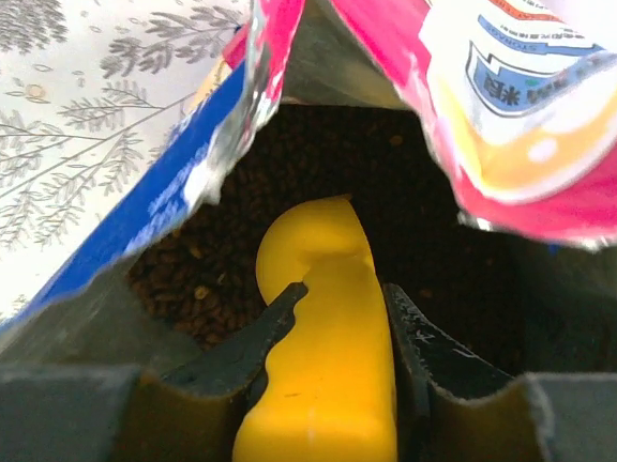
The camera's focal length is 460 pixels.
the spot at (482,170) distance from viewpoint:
8.4 centimeters
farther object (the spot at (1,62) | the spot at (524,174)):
the spot at (1,62)
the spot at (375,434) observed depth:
6.5 centimeters
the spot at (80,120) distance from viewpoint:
28.7 centimeters
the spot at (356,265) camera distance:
15.6 centimeters
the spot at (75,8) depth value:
28.6 centimeters
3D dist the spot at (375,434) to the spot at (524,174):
5.4 centimeters
